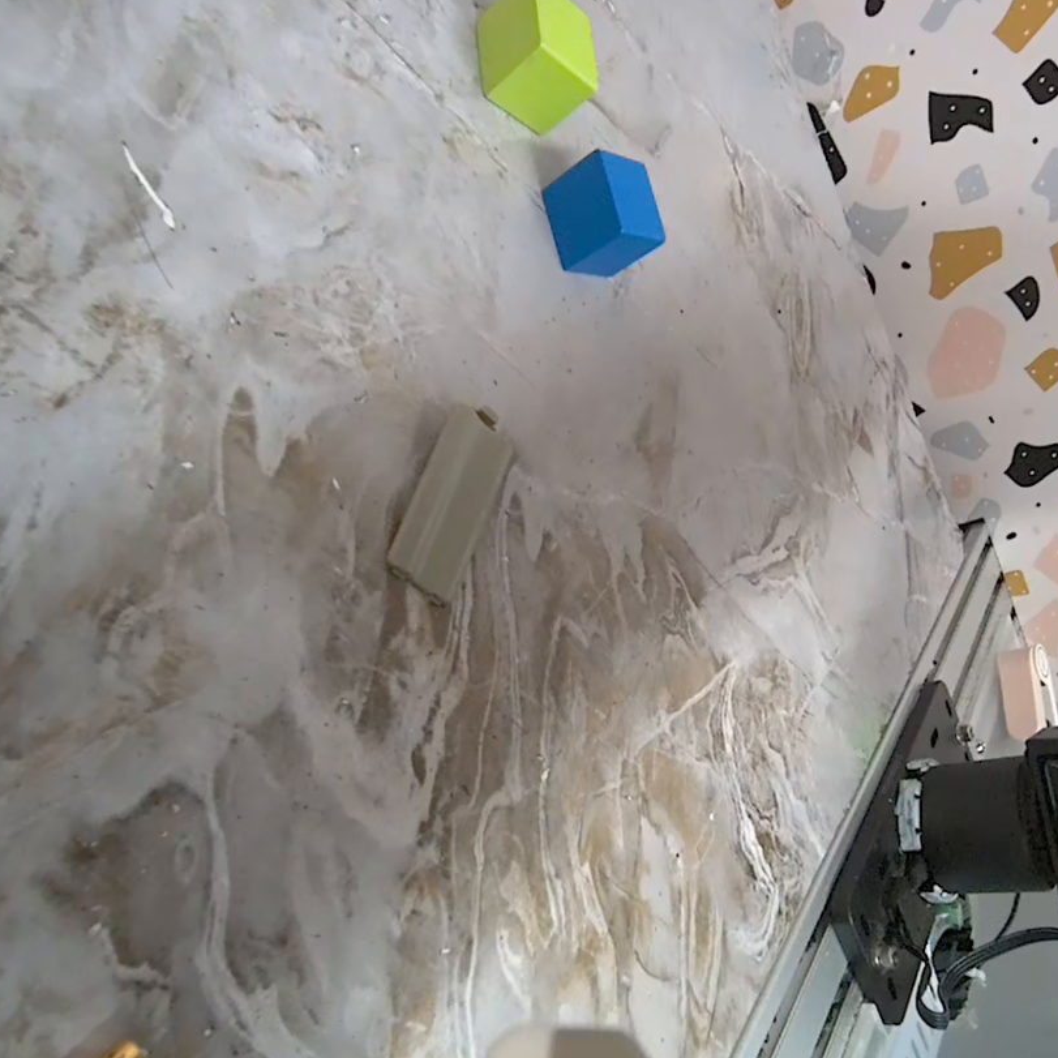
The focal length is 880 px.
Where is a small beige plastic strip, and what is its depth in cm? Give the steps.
Position in the image: (448, 502)
Endpoints: (414, 587), (492, 418)
Span in pixels = √((492 - 414)² + (587 - 418)²) = 186 px
Real span ≈ 5.8 cm
Distance from the camera = focal length × real span / span in pixels = 880 × 5.8 / 186 = 27.4 cm
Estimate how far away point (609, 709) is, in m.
0.306
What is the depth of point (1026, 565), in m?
0.697
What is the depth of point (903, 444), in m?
0.585
